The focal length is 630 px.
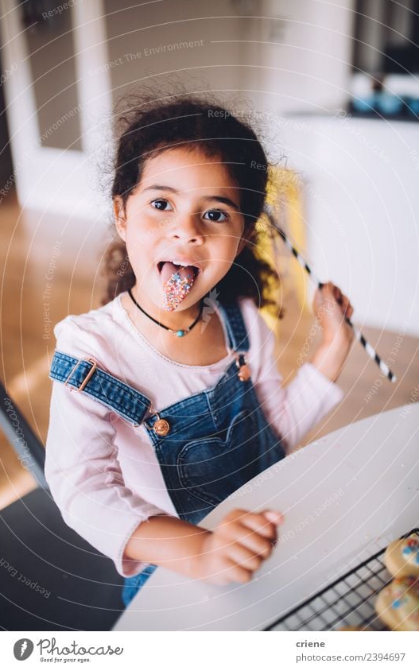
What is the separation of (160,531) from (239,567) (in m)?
0.06

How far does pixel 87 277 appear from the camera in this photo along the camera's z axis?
1.67ft

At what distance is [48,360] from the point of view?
50cm

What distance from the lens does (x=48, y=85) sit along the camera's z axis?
496 millimetres

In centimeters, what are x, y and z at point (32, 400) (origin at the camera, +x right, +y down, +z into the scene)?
(-15, 6, 52)

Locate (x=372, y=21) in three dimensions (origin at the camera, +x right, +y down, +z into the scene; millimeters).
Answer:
(148, -283, 569)

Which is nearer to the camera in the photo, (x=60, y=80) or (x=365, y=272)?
(x=60, y=80)

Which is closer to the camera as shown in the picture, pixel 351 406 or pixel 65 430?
pixel 65 430

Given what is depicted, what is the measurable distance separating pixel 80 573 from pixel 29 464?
0.34 ft

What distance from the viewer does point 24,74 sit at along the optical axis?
497 millimetres

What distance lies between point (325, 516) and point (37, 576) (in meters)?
0.25

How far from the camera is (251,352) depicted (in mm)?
564

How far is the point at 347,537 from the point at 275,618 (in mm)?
94

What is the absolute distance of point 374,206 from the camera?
23.0 inches

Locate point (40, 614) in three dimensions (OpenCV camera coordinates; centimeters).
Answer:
(-14, 24, 53)

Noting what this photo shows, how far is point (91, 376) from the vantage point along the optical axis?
476 mm

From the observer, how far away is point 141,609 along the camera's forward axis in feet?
1.56

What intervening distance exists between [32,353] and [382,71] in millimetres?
579

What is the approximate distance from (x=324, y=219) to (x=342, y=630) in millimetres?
353

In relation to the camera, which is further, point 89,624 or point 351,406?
point 351,406

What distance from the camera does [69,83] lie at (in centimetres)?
50
